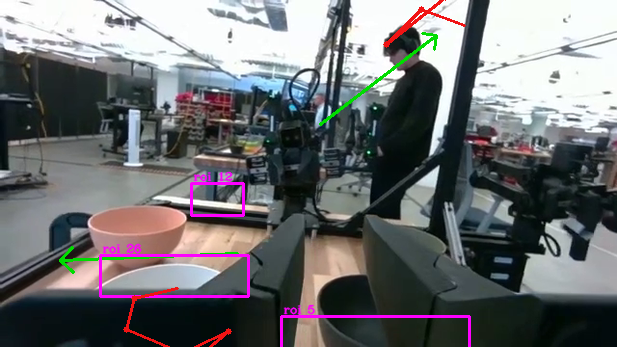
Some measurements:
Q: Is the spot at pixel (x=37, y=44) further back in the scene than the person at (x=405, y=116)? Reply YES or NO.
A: YES.
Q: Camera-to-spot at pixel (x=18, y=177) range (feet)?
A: 11.5
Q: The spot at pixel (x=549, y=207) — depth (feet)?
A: 2.4
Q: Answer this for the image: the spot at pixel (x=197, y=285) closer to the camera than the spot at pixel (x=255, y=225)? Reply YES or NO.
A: YES.
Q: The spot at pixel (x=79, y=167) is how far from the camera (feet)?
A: 15.1
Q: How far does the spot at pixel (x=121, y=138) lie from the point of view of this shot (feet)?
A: 17.4
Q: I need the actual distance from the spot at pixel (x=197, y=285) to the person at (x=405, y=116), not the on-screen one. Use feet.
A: 4.6
